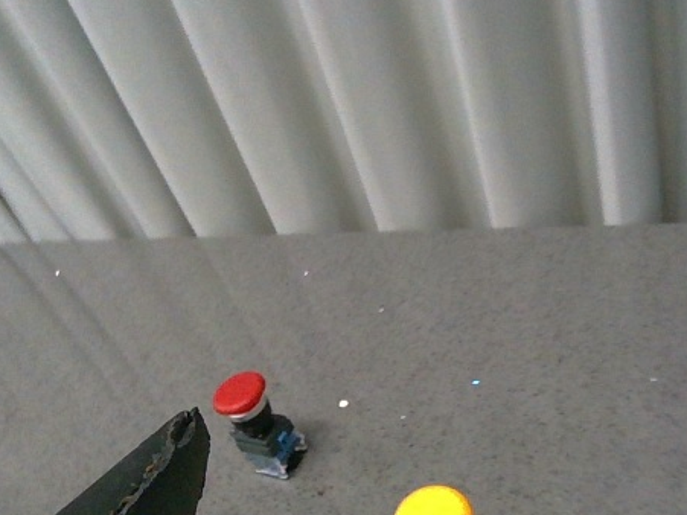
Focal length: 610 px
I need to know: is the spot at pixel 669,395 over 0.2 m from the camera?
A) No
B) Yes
B) Yes
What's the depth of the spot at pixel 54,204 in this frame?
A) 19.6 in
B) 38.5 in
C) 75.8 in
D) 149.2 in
B) 38.5 in
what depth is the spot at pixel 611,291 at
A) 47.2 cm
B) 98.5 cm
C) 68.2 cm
A) 47.2 cm
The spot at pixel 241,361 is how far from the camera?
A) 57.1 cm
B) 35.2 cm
A) 57.1 cm
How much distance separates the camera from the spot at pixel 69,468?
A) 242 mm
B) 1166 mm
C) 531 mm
C) 531 mm
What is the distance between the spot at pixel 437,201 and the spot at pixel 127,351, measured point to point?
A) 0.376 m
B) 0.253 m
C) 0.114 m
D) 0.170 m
A) 0.376 m
